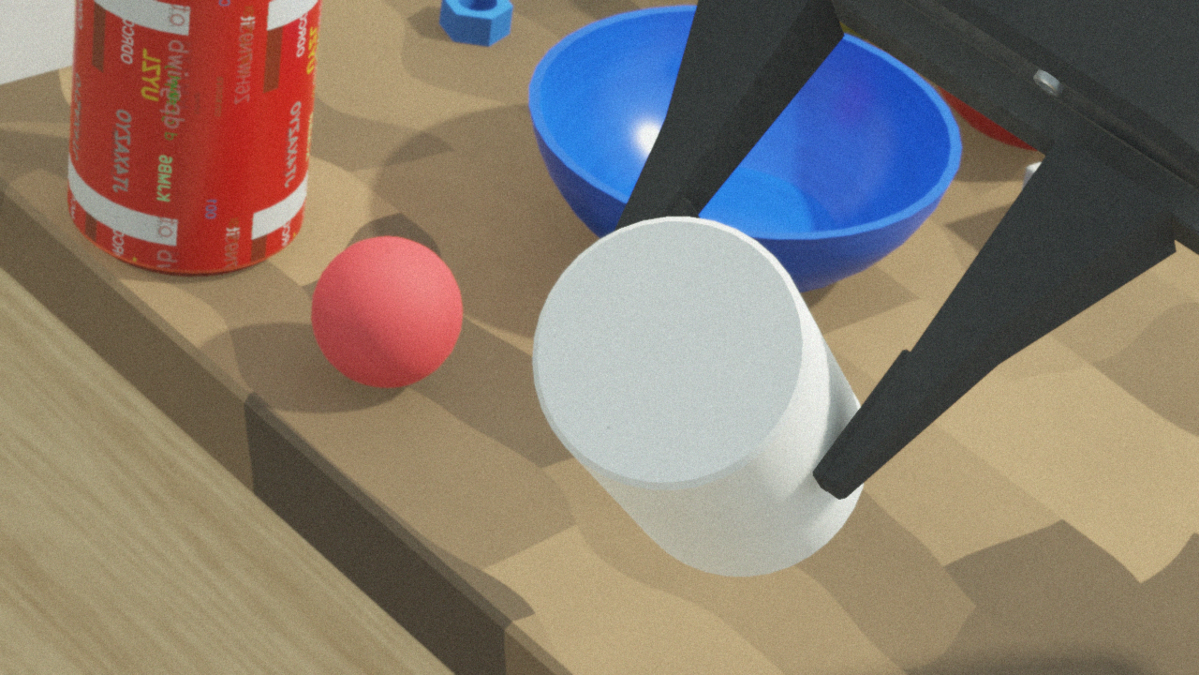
What distance separates the nut located at (476, 21) from the ball located at (386, 312)? In m, please.

0.195 meters

Give the 3D distance separating the point at (656, 28) and the cylinder located at (696, 393). In m, please.

0.517 meters

Verify: the cylinder located at (696, 393) has smaller depth from the camera than the ball located at (386, 312). (Y/N)

Y

distance from the point at (594, 307) to the point at (32, 45)? In m, please.

0.535 meters

